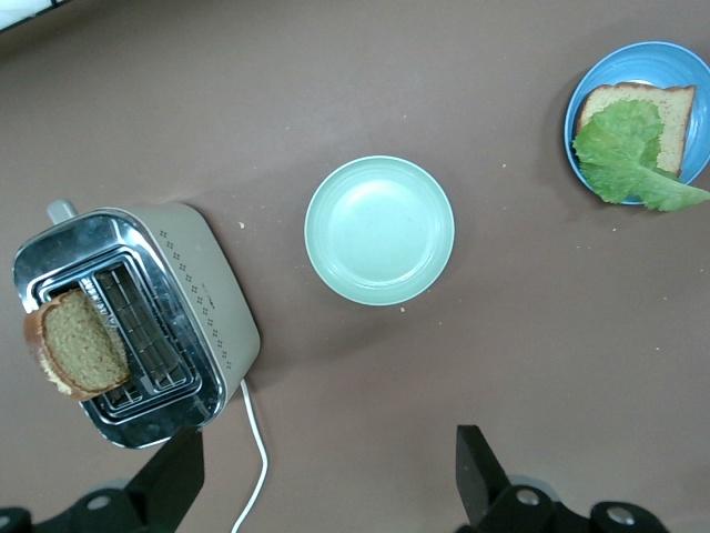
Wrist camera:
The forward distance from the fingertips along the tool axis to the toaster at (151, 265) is 0.262 meters.
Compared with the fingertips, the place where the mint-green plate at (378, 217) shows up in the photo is higher.
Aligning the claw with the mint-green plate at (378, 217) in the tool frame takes 0.036 meters to the right and 0.098 meters up.
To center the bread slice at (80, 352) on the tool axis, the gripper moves 0.262 meters to the left and 0.039 meters down.
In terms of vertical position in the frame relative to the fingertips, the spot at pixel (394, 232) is further up.
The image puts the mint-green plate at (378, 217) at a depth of 0.585 meters.
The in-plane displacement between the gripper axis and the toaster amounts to 0.195 meters to the left and 0.044 meters up.
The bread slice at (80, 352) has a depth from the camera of 0.416 meters.
